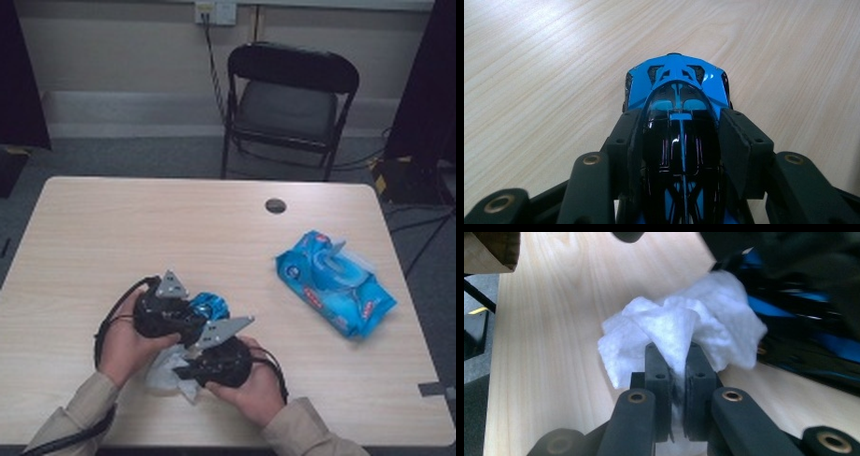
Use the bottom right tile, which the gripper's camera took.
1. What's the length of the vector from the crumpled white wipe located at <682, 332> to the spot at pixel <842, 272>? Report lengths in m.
0.048
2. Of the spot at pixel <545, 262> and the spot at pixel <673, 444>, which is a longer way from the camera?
spot at pixel <545, 262>
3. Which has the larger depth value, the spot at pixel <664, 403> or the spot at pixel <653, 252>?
spot at pixel <653, 252>
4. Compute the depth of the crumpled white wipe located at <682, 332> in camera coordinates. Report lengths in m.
0.080
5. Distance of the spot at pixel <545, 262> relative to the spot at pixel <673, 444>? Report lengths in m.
0.212
